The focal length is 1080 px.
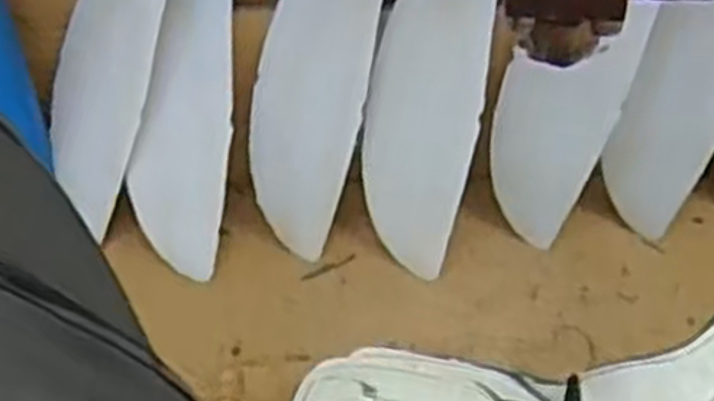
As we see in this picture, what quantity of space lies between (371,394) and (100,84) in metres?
0.274

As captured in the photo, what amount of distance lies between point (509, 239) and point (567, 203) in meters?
0.041

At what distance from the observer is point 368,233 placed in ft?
2.207

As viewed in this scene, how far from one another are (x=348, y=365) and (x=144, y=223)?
0.667ft

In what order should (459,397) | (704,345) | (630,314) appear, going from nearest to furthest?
(704,345)
(459,397)
(630,314)

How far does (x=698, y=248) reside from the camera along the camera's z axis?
2.153ft

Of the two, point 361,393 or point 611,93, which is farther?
point 611,93

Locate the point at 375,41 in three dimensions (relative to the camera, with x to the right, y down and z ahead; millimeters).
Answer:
(11, -93, 633)

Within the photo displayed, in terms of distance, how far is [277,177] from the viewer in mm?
657

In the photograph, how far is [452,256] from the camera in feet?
2.131

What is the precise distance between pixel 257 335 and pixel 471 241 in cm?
14.3

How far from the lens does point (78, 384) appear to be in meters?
0.297

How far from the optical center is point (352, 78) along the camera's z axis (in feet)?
2.070

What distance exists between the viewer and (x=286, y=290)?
64.5 cm

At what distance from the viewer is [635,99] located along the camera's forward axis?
63.1 centimetres

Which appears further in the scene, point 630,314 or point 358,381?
point 630,314

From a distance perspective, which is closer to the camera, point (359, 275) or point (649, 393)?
point (649, 393)

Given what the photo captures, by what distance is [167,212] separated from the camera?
0.647 meters

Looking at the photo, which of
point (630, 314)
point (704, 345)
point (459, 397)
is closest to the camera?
point (704, 345)

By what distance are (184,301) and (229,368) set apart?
65 mm

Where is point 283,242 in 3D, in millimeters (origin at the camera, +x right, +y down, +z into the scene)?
(-46, 26, 663)

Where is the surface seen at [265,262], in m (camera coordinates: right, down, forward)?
(-0.056, 0.038, 0.659)

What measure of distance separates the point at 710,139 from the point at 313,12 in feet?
0.787
